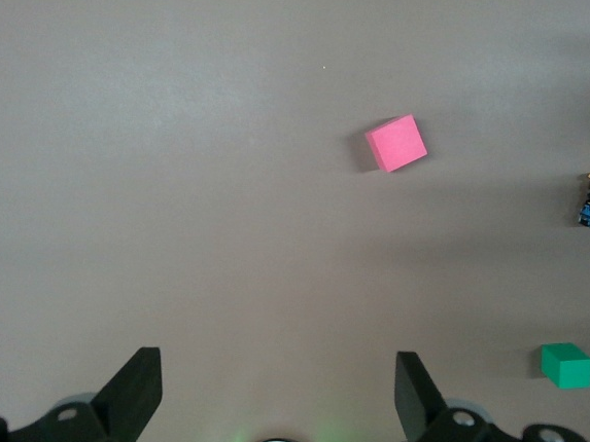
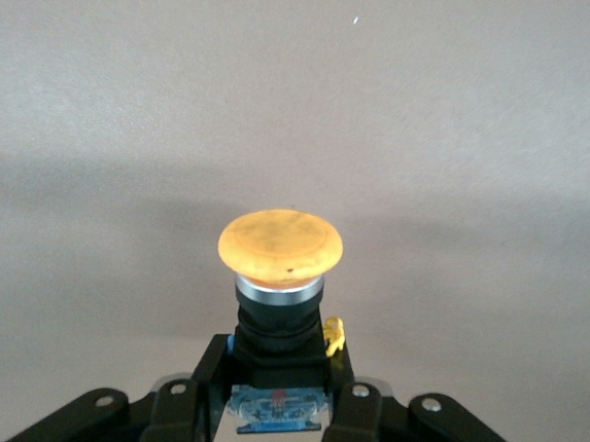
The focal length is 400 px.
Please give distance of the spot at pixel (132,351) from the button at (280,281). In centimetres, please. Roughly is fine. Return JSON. {"result_cm": 18}
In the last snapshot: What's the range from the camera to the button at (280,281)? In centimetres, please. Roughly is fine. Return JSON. {"result_cm": 12}
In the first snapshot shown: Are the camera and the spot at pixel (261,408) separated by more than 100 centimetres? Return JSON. {"result": false}
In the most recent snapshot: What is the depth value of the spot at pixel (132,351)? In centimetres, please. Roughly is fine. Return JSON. {"result_cm": 25}
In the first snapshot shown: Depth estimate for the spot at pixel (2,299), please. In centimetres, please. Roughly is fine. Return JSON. {"result_cm": 67}
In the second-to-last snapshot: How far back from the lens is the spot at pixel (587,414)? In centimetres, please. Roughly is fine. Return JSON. {"result_cm": 68}
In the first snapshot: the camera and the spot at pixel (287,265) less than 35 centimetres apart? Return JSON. {"result": false}
